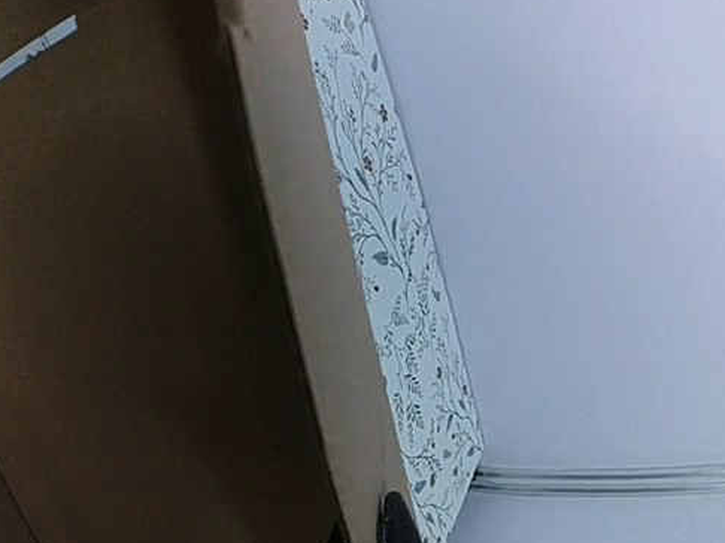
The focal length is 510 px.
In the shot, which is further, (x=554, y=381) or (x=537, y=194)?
(x=554, y=381)

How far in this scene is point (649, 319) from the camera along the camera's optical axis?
526 mm

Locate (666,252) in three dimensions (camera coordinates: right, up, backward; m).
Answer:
(0.330, 0.018, -0.486)

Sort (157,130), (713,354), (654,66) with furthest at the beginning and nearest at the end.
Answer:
(713,354) → (654,66) → (157,130)

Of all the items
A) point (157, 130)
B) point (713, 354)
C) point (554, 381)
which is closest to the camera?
point (157, 130)

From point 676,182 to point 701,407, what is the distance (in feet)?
0.992

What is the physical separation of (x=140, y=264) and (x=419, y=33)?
0.440 metres

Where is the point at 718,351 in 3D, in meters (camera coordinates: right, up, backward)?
(0.423, -0.099, -0.500)

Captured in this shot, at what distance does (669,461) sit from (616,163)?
43.1 cm

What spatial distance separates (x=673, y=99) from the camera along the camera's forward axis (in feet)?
1.370

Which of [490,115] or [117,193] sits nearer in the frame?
[117,193]

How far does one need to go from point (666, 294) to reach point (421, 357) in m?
0.288

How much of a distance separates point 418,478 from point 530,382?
21.1 cm

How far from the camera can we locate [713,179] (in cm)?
43.0

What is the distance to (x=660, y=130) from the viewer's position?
0.436m

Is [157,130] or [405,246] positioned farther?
[405,246]

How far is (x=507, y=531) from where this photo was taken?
0.633m

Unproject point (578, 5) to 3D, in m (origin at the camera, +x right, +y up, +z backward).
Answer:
(0.211, 0.258, -0.418)

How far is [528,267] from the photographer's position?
22.30 inches

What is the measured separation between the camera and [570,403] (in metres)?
0.620

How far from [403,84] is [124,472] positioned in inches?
18.75

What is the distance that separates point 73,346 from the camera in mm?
178

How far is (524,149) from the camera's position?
50.9 centimetres
